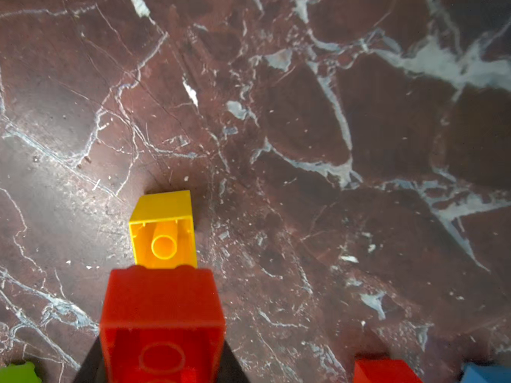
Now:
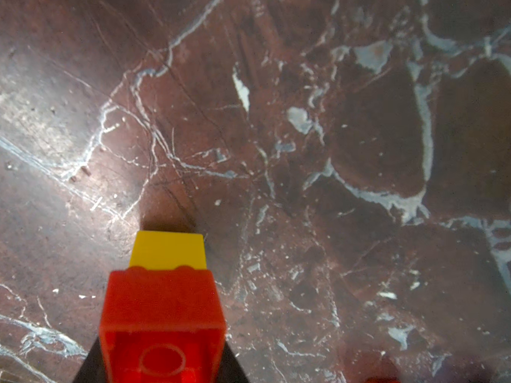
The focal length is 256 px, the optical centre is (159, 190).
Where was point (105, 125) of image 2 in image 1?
[99, 125]
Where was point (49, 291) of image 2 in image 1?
[63, 263]
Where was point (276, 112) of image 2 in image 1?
[218, 105]
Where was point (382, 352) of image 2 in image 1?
[362, 322]
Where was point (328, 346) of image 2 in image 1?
[308, 316]
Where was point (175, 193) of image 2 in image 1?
[153, 173]
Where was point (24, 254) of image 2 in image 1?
[45, 229]
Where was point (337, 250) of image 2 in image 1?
[291, 216]
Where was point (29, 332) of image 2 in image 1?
[48, 303]
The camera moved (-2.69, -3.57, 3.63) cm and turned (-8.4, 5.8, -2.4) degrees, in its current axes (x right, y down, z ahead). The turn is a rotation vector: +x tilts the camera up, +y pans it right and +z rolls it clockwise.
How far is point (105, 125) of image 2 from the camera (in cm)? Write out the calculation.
In image 1: (99, 125)
Lens distortion: small
Without the rotation = (99, 125) rotated by (8.4, -5.8, 2.4) degrees = (71, 77)
Shift in y = 77 - 125 = -48 px
Pixels from centre = 77 - 190 = -113 px
Depth = (focal length * move down - pixels from centre * move ahead) / shift = (256 * (-3.57) - (-113) * 3.63) / (-48) = (-913.92 - (-410.19)) / (-48) = -503.73 / (-48) = 10.5 cm
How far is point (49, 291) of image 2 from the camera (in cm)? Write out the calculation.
In image 1: (63, 263)
Lens distortion: small, but non-square pixels can throw off triangulation
Depth by eye ~ 14.8 cm
